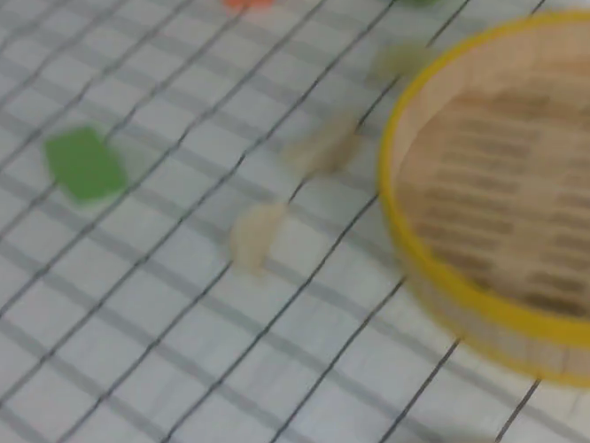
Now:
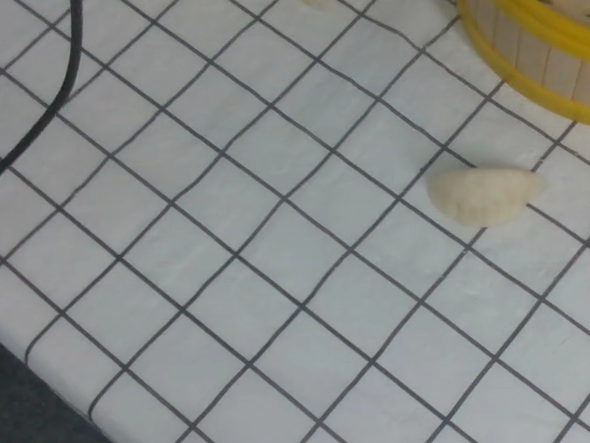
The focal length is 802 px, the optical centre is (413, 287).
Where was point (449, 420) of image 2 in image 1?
out of view
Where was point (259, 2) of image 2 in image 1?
[201, 280]
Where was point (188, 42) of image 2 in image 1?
[134, 327]
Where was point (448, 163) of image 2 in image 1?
[404, 439]
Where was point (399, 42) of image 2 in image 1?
[342, 313]
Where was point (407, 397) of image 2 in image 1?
out of view
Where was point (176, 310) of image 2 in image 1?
out of view
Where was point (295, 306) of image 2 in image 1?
out of view
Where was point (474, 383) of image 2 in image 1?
out of view
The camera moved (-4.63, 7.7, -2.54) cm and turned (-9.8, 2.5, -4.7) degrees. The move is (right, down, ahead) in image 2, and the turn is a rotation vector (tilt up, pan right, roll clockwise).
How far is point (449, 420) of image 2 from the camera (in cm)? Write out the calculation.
Same point in image 1: out of view, so can't triangulate
Depth ~ 39.5 cm
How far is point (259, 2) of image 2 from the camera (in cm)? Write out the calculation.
Same point in image 1: (201, 280)
Lens distortion: small
Without the rotation = (201, 280) rotated by (9.8, -2.5, 4.7) degrees = (166, 121)
Parallax in y = 121 - 2 = 119 px
Pixels from centre = 121 - 287 = -166 px
Depth = (focal length * move down - pixels from centre * move ahead) / parallax = (802 * 7.7 - (-166) * (-2.54)) / 119 = (6175.4 - 421.64) / 119 = 5753.76 / 119 = 48.4 cm
